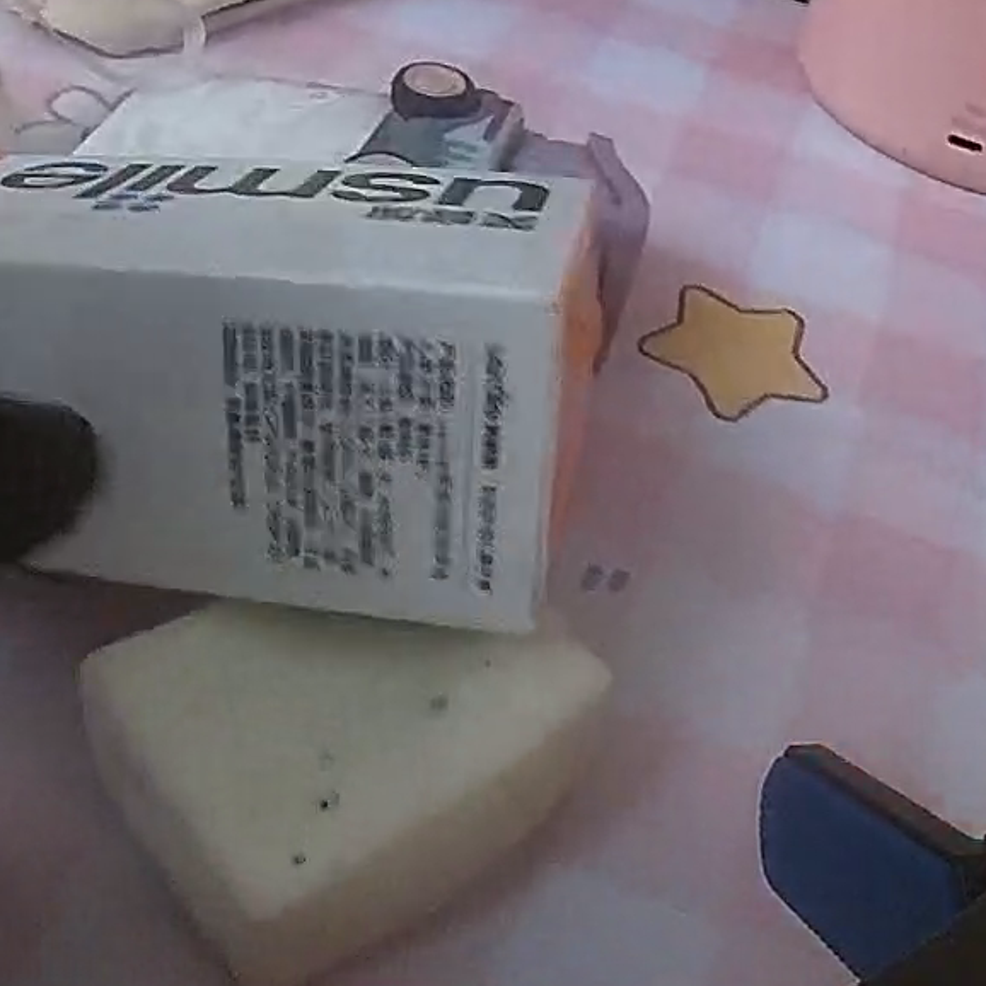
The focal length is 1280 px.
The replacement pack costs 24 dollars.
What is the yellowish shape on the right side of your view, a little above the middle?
It's a star with a dark outline, printed on the checked surface.
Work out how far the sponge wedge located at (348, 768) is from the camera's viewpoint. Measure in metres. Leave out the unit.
0.138
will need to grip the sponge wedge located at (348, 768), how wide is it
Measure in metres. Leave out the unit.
0.056
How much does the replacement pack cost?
The replacement pack costs 24 dollars.
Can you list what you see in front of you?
A white box, a pale wedge-shaped block, a pink object, a checked surface with printed drawings, and dark gripper tips.
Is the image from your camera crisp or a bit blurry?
It's a bit blurry, and the small print can't be read clearly.
